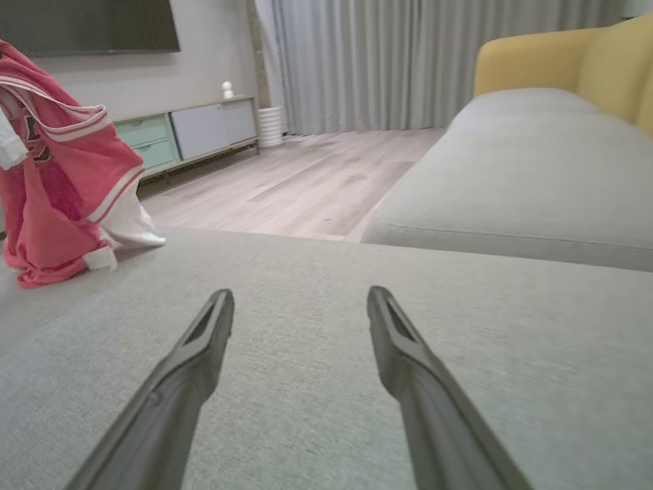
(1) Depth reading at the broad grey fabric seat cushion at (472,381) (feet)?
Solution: 0.6 ft
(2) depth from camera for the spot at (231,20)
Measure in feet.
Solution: 10.2 ft
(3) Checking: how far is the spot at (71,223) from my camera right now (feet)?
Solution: 1.2 ft
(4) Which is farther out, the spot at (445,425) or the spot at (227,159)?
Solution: the spot at (227,159)
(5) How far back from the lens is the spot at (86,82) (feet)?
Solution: 6.7 ft
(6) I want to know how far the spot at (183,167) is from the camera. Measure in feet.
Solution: 9.5 ft
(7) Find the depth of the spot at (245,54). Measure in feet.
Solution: 10.9 ft
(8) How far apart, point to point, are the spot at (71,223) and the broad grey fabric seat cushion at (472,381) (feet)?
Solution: 1.4 ft
